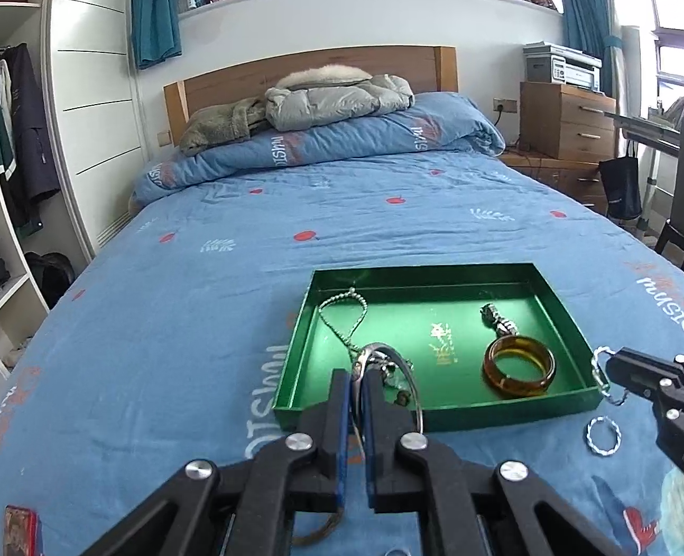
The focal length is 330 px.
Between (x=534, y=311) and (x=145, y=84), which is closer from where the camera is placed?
(x=534, y=311)

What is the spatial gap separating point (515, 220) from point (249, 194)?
71.9cm

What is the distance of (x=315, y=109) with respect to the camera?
1.102 metres

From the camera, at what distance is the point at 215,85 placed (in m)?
1.396

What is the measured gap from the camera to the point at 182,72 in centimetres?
136.2

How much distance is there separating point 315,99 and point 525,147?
4.219 ft

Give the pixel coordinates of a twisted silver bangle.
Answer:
[603,436]

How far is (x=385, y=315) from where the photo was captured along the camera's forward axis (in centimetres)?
38.1

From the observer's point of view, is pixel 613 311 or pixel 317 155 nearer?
pixel 613 311

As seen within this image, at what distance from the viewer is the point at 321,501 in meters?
0.059

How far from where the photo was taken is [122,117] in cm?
128.7

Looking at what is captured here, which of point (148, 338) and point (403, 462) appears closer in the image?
point (403, 462)

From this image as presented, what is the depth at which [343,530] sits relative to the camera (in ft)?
0.598

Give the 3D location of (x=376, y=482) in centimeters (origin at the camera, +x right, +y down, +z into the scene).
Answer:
(0.7, 4.5, 6.2)

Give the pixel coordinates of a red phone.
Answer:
[20, 544]

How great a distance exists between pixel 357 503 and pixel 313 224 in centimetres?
53.7

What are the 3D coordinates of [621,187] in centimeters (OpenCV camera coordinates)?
(146.6, -50.3, 119.0)

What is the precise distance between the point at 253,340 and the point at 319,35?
1.657 metres

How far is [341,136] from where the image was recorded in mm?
1153
